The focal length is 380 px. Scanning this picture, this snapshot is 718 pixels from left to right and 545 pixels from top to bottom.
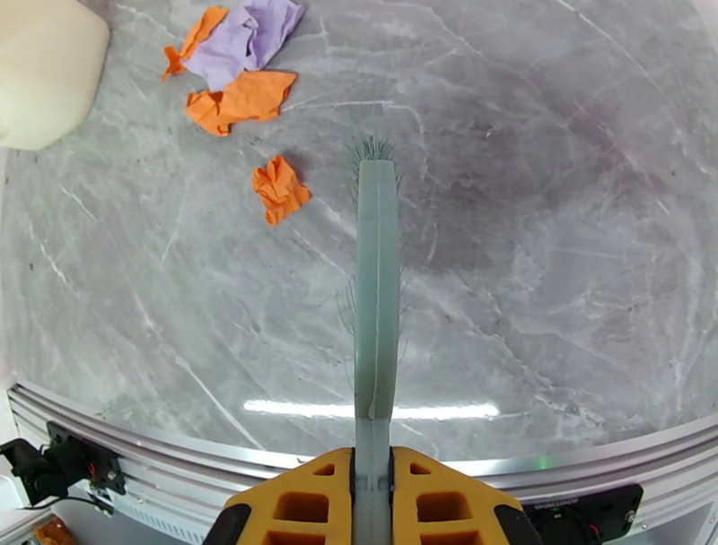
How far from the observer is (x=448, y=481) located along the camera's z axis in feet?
0.234

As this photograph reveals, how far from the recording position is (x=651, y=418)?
0.244 meters

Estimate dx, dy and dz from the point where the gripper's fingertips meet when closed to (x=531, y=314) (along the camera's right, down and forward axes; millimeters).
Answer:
(119, -18, 174)

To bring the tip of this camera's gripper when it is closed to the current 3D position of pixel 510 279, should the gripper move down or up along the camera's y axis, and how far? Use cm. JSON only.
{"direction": "up", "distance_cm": 4.5}

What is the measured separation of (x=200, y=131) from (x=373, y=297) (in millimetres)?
313

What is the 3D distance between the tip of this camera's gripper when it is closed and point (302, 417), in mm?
231

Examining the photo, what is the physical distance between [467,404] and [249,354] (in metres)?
0.185

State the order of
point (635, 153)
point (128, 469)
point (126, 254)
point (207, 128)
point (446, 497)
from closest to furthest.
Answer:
point (446, 497) → point (635, 153) → point (207, 128) → point (126, 254) → point (128, 469)

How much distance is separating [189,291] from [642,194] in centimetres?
40.2

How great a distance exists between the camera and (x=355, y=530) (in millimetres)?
63

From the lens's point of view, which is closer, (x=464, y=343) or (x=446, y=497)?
(x=446, y=497)

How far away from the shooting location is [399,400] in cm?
28.6

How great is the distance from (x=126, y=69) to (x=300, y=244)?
33.2 centimetres

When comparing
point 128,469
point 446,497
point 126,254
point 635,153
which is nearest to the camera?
point 446,497

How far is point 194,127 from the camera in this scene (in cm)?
31.1

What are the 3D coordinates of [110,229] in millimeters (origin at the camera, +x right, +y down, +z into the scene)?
(-281, -48, 336)

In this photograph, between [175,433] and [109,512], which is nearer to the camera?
[175,433]

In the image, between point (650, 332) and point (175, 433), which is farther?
point (175, 433)

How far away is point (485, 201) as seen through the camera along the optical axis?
0.878 ft

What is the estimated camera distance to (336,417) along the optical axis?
0.296 metres

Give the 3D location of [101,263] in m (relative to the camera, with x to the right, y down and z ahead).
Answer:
(-0.299, -0.011, 0.341)

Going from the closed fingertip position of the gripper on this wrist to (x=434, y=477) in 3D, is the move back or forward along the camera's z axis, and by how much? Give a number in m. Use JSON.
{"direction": "back", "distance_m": 0.017}

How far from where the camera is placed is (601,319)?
253mm

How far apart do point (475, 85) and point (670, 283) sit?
23.4cm

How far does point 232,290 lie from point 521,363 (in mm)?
242

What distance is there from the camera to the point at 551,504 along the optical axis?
0.850 ft

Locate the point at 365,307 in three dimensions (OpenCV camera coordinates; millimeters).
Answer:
(-1, 7, 77)
